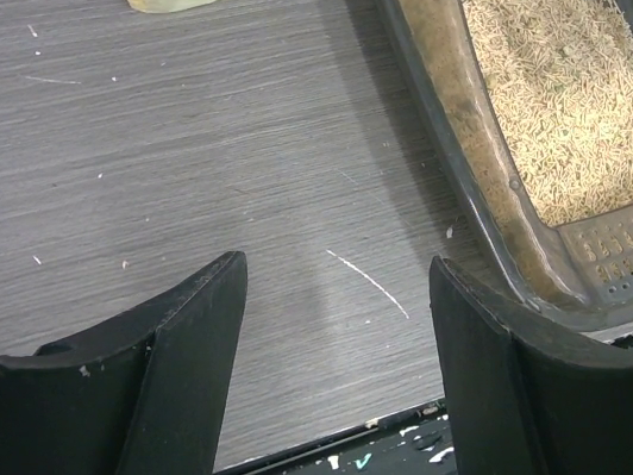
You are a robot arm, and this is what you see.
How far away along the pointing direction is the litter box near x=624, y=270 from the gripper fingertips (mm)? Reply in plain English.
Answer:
Counting only the direction the gripper points, the litter box near x=624, y=270 is ahead of the jaw tips by 74 millimetres.
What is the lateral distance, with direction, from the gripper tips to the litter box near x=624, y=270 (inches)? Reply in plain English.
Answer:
The horizontal offset in the image from the tool tip to the litter box near x=624, y=270 is 7.1 inches to the right.
